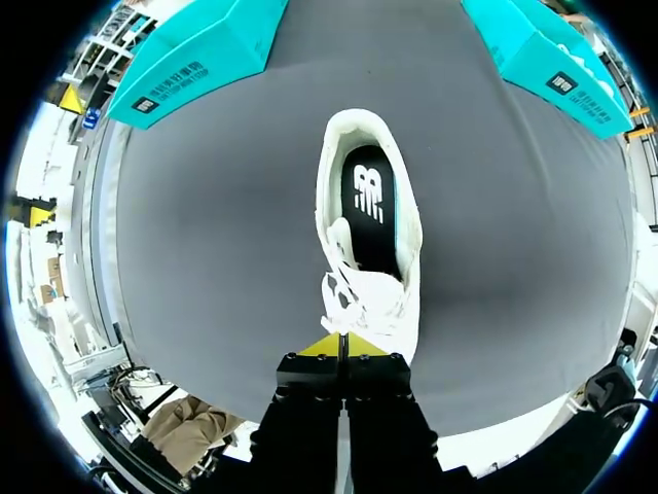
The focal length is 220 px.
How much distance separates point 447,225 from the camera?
242 mm

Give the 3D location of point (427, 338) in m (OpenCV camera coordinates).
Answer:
(0.109, 0.113, 0.259)

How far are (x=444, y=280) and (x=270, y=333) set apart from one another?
0.249 m

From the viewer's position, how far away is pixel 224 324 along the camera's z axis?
295mm

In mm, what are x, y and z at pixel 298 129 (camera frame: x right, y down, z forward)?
(-63, -166, 250)

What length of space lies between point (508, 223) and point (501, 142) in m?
0.118

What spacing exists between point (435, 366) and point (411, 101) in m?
0.372

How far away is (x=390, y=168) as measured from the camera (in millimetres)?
194

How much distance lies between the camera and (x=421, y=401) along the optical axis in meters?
0.270

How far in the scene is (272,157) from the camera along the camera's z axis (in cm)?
25.8

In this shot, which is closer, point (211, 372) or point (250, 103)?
point (250, 103)

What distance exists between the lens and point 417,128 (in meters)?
0.233

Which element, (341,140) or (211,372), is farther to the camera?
(211,372)

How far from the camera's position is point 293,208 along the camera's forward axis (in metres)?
0.262

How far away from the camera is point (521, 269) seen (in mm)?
233

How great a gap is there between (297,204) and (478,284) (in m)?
0.257

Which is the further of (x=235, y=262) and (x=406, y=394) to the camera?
(x=235, y=262)
